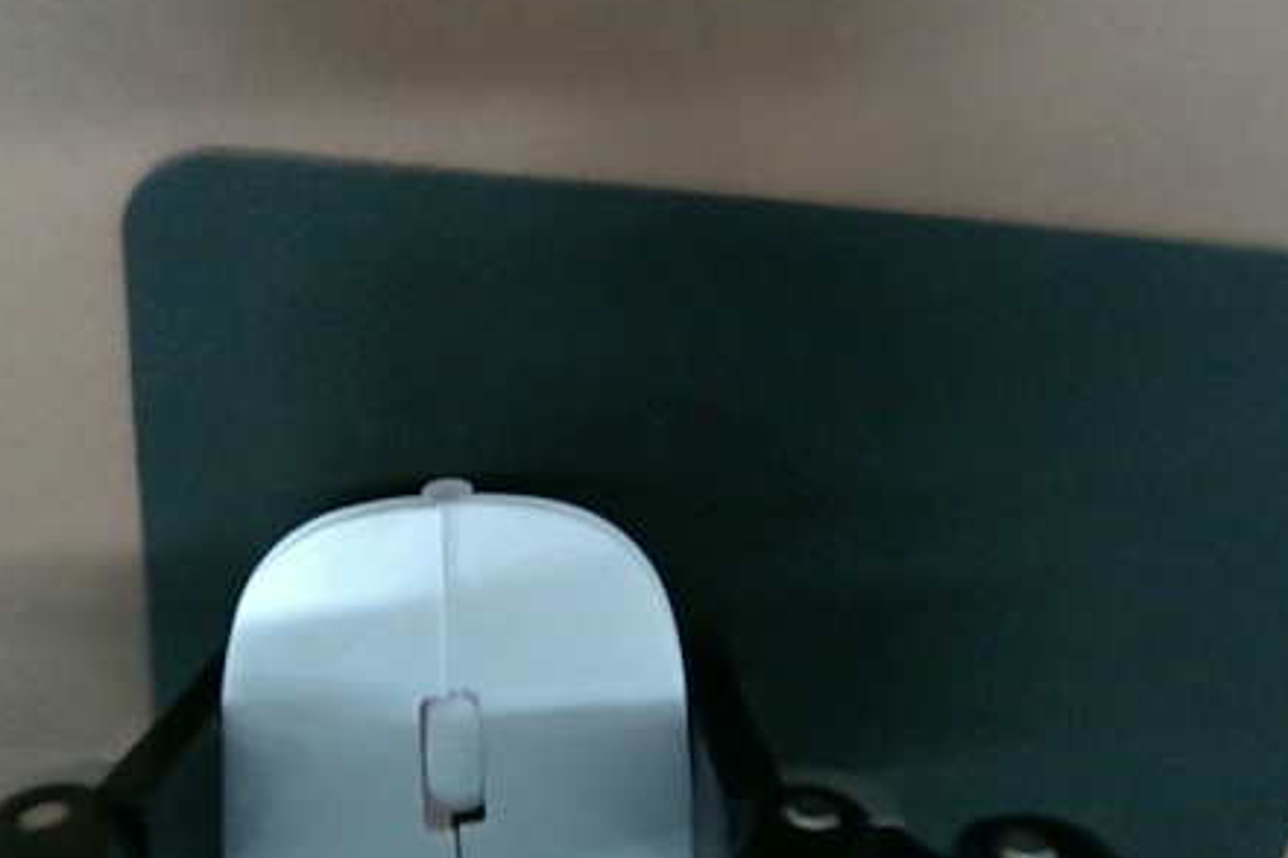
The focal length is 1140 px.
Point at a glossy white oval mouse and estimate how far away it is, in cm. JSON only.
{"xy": [452, 759], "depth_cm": 13.1}
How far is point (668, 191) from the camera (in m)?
0.125
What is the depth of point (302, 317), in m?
0.132
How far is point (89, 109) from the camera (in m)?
0.123
